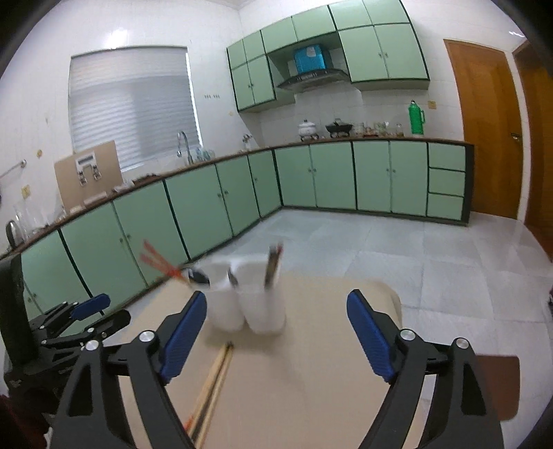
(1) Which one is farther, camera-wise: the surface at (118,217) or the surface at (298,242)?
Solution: The surface at (298,242) is the farther one.
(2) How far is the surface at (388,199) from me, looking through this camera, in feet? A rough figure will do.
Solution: 6 feet from the camera.
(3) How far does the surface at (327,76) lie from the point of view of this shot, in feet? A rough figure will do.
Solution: Depth: 6 feet.
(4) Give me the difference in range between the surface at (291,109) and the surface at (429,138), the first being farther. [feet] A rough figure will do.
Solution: It's 4 feet deeper.
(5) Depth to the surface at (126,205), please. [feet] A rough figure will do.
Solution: About 4 feet.
